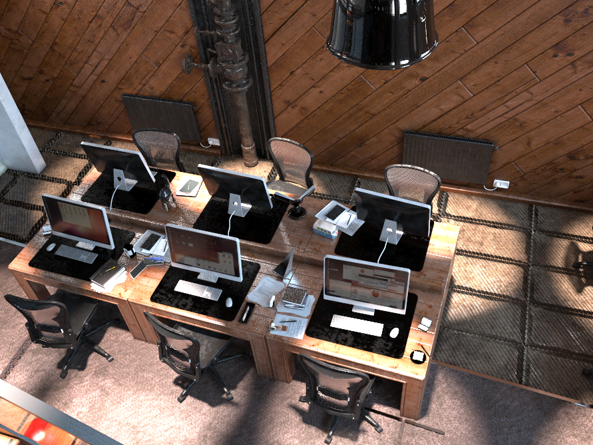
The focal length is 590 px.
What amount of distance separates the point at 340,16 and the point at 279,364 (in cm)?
372

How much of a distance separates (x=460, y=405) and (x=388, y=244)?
5.23 ft

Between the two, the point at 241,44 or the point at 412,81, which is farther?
the point at 241,44

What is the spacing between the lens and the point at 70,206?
18.5 feet

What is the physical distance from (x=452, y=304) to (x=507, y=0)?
2973 millimetres

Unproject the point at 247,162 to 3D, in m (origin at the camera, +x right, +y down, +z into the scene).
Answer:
(-0.63, -0.78, 7.70)

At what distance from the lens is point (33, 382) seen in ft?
18.9

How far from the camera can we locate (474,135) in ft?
21.5

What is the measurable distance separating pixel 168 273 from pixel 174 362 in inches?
33.3

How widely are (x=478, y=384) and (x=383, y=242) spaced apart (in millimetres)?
1558

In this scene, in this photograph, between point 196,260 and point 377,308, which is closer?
point 377,308

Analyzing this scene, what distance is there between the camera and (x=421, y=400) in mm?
4983

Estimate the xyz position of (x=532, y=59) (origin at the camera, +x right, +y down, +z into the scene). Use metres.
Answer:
(2.31, -1.59, 5.73)

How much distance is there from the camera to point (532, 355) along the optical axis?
18.2ft

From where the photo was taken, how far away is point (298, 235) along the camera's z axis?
19.2 feet

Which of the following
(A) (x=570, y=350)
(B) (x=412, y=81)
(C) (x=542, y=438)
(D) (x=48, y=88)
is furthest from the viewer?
(D) (x=48, y=88)

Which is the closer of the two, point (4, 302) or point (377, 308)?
point (377, 308)

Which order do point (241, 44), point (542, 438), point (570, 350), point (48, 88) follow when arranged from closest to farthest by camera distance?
1. point (542, 438)
2. point (570, 350)
3. point (241, 44)
4. point (48, 88)

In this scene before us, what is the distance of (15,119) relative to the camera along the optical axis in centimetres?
744

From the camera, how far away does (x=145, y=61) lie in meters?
7.28

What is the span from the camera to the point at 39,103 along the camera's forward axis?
845cm

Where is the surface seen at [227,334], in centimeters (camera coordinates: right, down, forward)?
(-61, 100, 526)

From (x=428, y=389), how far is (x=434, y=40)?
12.6ft
